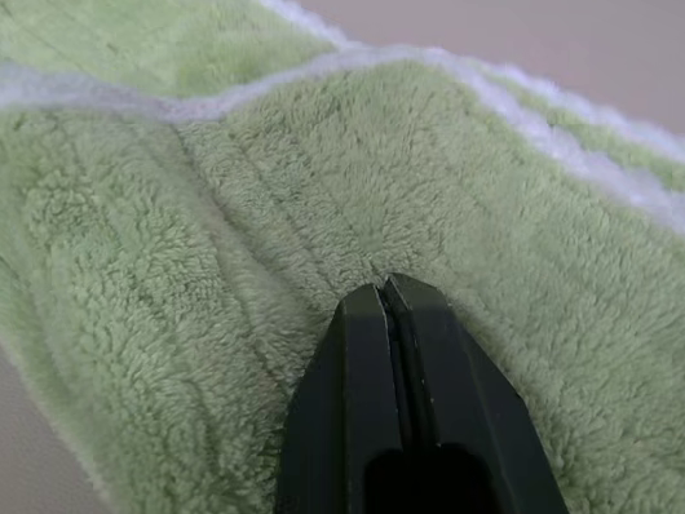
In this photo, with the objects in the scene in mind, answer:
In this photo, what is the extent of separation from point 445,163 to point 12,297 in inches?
3.43

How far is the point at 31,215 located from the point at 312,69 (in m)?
0.070

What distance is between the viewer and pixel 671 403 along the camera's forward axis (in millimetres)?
80

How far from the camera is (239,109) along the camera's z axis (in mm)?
120

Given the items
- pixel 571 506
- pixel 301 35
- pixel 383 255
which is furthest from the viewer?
pixel 301 35

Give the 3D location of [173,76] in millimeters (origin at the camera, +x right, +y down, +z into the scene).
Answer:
(-43, -46, 130)

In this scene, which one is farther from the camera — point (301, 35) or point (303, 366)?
point (301, 35)

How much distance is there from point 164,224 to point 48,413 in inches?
1.43

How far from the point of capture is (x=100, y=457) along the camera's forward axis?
7.2 cm

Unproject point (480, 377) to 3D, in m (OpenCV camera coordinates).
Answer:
(0.018, 0.016, 0.066)

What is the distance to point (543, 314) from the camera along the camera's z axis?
0.090m

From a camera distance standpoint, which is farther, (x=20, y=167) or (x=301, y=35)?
(x=301, y=35)

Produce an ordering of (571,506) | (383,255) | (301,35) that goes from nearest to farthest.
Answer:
(571,506) < (383,255) < (301,35)

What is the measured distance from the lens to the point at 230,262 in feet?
0.298

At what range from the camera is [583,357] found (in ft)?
0.276

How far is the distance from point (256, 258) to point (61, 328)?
0.114 ft

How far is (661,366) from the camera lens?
83 millimetres

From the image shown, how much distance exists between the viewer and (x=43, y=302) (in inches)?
3.36

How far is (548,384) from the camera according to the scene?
8.1cm

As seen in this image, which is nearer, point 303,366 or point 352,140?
point 303,366

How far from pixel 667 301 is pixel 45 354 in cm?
10.6

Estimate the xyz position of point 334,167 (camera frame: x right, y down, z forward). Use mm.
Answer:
(-2, -19, 110)
